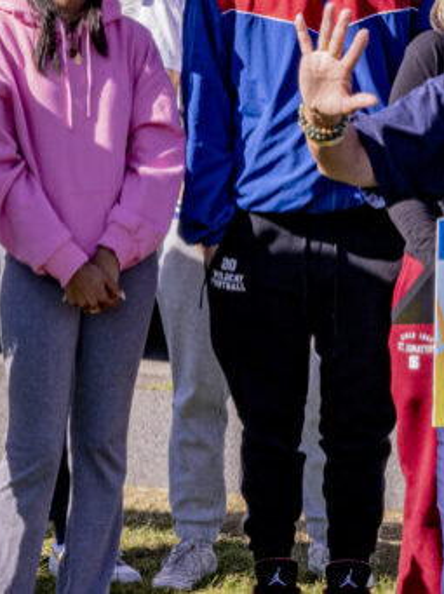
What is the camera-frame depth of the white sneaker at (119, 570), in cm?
513.3
